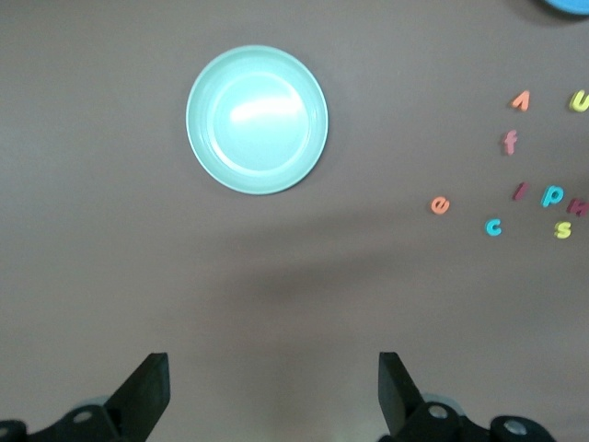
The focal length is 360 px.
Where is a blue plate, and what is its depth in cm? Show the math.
Pixel: (256, 110)
Edges: (256, 46), (256, 193)
Size in the image = 193 − 46 = 147 px
Physical size ≈ 19.8 cm
Depth = focal length × physical size ÷ size in the image = 360 × 19.8 ÷ 147 = 48.5 cm
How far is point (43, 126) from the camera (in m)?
0.517
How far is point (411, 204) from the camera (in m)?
0.538
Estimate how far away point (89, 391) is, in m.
0.613
